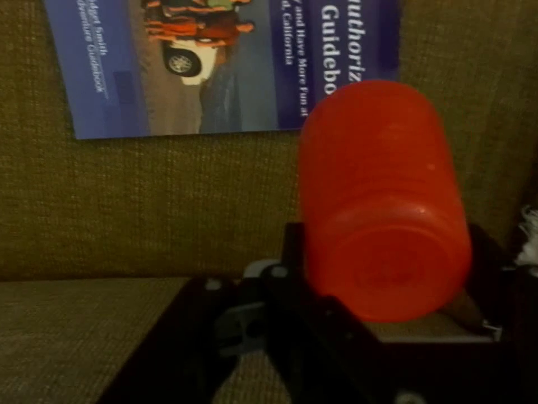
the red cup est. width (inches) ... 2.3
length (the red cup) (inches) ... 3.8
